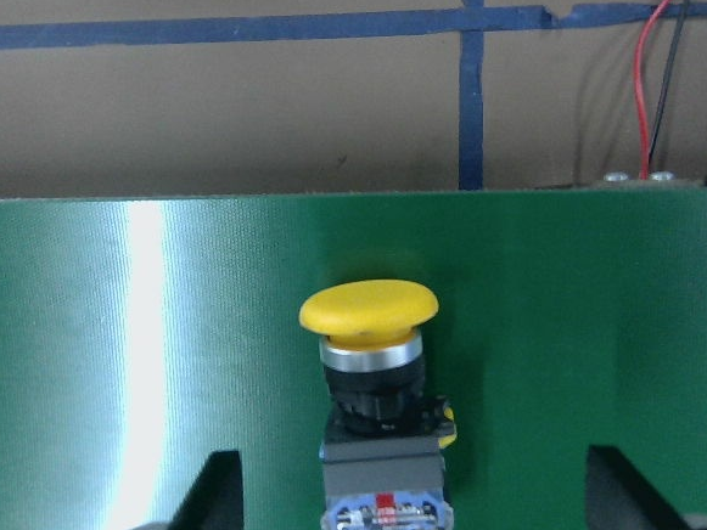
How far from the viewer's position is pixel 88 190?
0.837ft

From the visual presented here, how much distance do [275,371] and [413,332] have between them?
4.9cm

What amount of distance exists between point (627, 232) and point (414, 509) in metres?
0.105

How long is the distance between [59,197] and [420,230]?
174 mm

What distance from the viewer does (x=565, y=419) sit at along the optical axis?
18.1 centimetres

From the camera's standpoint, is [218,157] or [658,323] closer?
[658,323]

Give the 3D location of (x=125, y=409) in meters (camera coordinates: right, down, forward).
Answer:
(-0.075, 0.048, 0.190)

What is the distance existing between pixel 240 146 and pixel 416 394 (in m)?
0.139

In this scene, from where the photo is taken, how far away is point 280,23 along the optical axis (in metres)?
0.242

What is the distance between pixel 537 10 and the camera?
234 millimetres

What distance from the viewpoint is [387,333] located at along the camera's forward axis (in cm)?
16.2

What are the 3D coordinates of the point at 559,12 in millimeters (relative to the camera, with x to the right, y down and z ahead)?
(86, -106, 234)

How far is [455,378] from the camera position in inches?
7.15

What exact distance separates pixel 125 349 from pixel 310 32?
0.490 feet

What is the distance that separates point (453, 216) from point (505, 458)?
0.264ft

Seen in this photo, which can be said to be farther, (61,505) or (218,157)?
(218,157)

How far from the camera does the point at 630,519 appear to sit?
11.9cm

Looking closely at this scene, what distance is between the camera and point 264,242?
0.592 ft

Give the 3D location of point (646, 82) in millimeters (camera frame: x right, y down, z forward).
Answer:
(124, -77, 234)

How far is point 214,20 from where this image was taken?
244mm

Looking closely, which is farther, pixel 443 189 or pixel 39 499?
pixel 443 189
